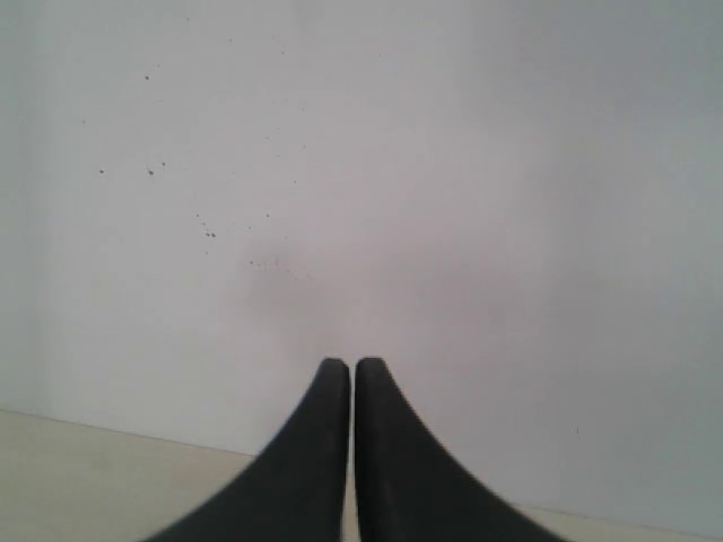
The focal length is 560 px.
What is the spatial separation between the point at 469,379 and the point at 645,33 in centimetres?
41.4

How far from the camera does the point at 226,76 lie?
713 mm

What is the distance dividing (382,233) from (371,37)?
0.228 meters

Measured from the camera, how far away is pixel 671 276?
1.897ft

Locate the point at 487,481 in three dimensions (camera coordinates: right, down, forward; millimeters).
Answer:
(152, 278, 669)

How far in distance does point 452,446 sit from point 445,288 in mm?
194

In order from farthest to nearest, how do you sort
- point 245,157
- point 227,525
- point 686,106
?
point 245,157, point 686,106, point 227,525

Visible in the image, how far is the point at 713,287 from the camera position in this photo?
567 millimetres

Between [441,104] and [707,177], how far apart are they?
0.279m

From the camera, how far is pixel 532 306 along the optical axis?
0.625 meters

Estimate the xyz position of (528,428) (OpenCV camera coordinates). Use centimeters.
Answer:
(19.4, 20.7, 64.6)

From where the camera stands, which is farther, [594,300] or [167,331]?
[167,331]

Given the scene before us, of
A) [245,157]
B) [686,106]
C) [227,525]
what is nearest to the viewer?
[227,525]

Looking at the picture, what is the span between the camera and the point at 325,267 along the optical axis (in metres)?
0.703

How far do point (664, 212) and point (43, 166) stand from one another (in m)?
0.818

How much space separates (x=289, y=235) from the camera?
714mm

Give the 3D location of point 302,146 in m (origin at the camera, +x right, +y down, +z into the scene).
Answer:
(-0.072, -0.128, 0.692)

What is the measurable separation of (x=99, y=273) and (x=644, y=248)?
717 millimetres

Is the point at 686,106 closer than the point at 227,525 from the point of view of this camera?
No

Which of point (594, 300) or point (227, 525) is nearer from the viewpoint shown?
point (227, 525)

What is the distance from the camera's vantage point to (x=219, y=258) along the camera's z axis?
29.70 inches

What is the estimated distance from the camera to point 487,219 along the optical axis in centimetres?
62.8

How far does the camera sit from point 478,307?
645 mm
